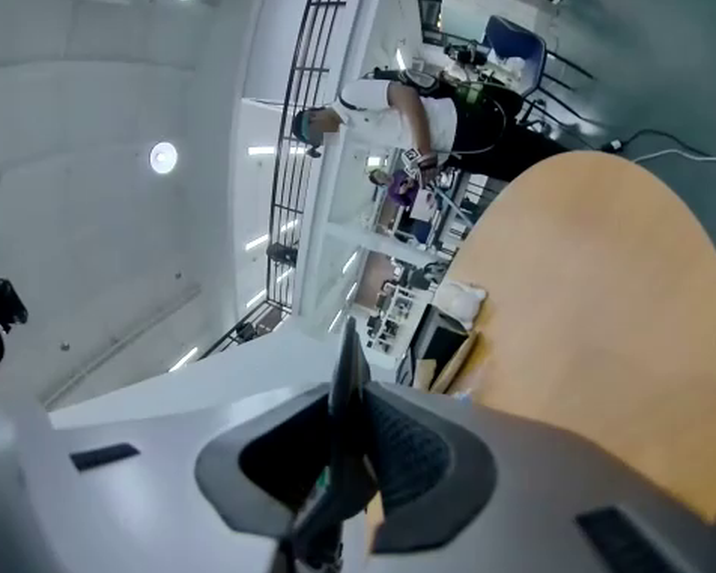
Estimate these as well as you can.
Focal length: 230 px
**Question:** In this picture, how far from the camera is the surface at <251, 208>? (in m) Roughly is fine. Just the number.
**Answer:** 5.5

**Question:** Find the distance between the surface at <211, 283> and the surface at <257, 185>. (in m) Roughly is fine. Just the number.
**Answer:** 2.9

**Question:** Along the camera's optical axis, how much farther is the surface at <211, 283> than the surface at <179, 121>? (in m) Roughly is fine. Just the number.
**Answer:** 2.4

**Question:** How far apart are the surface at <247, 233> and the surface at <179, 121> in real space, point to point? (in m) Roughly is fine. Just the number.
**Answer:** 3.3

**Question:** What is the distance between the camera and the surface at <257, 185>? (in m) Roughly is fine. Just the number.
**Answer:** 5.4

**Question:** quick q: the surface at <247, 233> farther from cam than the surface at <217, 86>? Yes or no?
**Answer:** Yes.

**Question:** Depth to the surface at <142, 184>, please. (in m) Roughly is fine. Just the number.
**Answer:** 2.8

**Question:** Find the real distance, not the image one, between the surface at <217, 86> and the surface at <251, 208>. (in m) Roughly is fine. Just the number.
**Answer:** 3.1

